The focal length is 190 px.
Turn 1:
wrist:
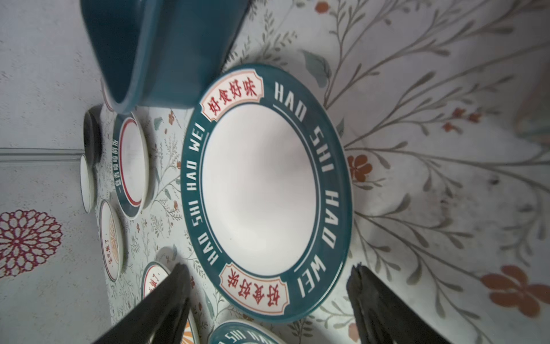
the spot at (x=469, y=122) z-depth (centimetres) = 8
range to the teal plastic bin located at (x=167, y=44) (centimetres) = 13
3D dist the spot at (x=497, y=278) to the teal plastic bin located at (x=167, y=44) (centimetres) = 21
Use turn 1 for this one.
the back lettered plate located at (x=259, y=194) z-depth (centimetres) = 16
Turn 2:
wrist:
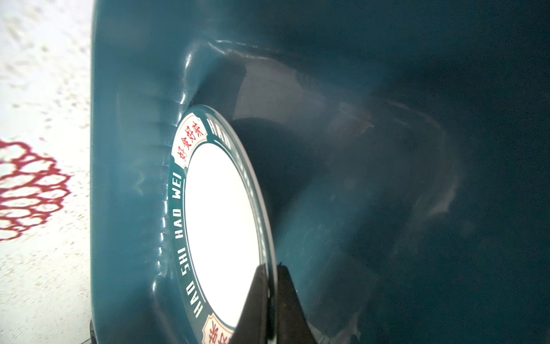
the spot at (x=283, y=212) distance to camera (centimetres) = 13
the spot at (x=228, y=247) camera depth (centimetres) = 16
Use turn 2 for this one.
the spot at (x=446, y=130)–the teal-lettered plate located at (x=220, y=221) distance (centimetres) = 15
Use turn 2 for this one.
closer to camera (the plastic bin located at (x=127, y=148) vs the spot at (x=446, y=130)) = spot at (x=446, y=130)
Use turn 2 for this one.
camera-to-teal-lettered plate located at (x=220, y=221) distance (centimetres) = 16
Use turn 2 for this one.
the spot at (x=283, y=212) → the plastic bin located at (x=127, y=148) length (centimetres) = 15
